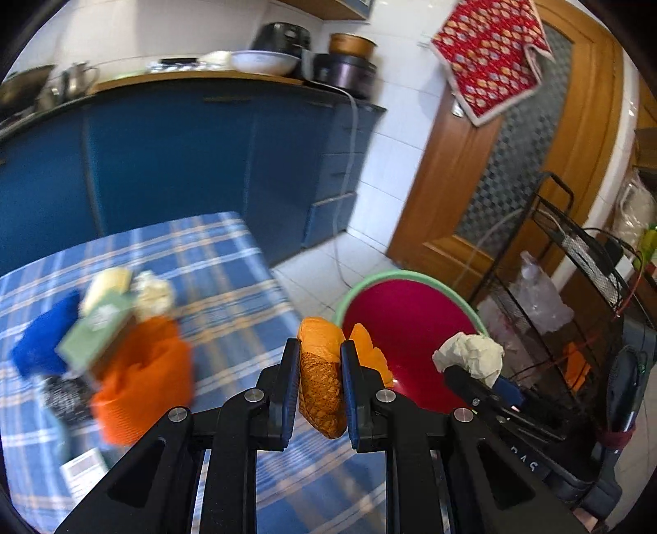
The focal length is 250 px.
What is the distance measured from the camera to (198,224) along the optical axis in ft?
1.167

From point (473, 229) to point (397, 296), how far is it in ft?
3.010

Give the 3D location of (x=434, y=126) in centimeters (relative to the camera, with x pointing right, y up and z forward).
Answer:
(50.8, 70.4, 91.8)

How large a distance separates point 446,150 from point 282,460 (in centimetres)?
120.0

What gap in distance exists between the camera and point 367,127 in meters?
1.064

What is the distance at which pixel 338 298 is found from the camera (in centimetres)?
111.1

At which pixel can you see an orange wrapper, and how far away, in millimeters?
(322,369), 103 millimeters

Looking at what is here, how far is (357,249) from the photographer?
142.8 centimetres

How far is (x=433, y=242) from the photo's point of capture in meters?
1.189

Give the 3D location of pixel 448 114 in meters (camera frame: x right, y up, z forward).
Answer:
(0.550, 0.730, 0.835)

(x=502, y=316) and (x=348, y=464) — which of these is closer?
(x=348, y=464)

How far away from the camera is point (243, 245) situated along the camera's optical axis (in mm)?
338

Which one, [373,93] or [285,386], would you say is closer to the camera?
[285,386]

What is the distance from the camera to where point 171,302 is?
0.198 meters

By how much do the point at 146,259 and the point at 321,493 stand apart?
326 mm

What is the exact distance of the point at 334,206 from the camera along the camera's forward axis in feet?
4.114

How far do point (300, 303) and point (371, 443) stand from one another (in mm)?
993

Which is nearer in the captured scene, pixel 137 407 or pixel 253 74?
pixel 137 407
